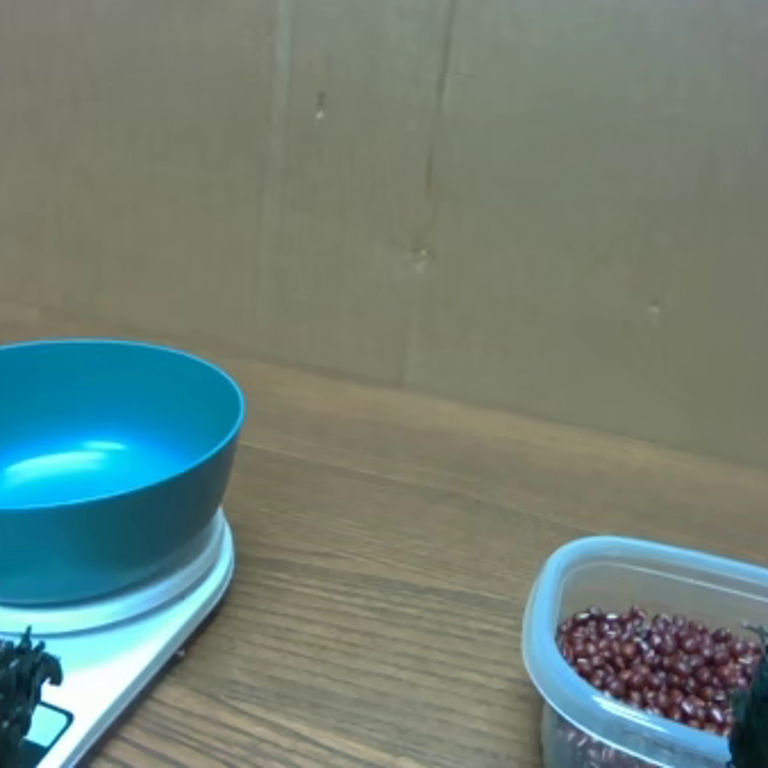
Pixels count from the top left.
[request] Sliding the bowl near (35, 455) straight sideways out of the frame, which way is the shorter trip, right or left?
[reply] left
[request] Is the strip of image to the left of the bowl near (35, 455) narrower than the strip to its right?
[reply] yes
